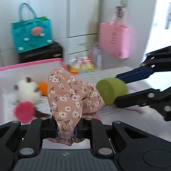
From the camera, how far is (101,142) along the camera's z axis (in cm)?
7.3

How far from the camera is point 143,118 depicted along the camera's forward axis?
15.45 inches

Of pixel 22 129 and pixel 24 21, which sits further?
pixel 24 21

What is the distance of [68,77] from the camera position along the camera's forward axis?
13.5cm

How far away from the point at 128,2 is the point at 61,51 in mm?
684

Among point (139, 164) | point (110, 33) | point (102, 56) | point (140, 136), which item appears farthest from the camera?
point (102, 56)

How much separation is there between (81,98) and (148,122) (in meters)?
0.341

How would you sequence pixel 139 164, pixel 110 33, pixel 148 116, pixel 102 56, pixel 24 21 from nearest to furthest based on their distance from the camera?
pixel 139 164 < pixel 148 116 < pixel 24 21 < pixel 110 33 < pixel 102 56

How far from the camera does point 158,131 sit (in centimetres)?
35.6

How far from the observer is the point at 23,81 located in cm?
34.3

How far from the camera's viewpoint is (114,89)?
0.170 m

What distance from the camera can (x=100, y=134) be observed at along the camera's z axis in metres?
0.083

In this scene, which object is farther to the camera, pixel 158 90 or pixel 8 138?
pixel 158 90

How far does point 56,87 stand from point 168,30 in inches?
43.52

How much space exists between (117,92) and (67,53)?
122.9 cm

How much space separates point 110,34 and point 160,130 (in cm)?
93.2

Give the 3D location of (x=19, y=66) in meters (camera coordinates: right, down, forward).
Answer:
(-0.190, -0.056, 0.349)

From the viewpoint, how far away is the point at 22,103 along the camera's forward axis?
32.0 cm

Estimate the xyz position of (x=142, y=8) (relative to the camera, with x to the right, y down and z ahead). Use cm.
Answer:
(43.6, -54.1, 78.9)

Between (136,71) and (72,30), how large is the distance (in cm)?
114.8

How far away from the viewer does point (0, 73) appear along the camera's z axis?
12.98 inches

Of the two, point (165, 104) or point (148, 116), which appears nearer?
point (165, 104)

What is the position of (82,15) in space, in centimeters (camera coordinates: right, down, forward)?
(-0.7, -66.6, 115.0)
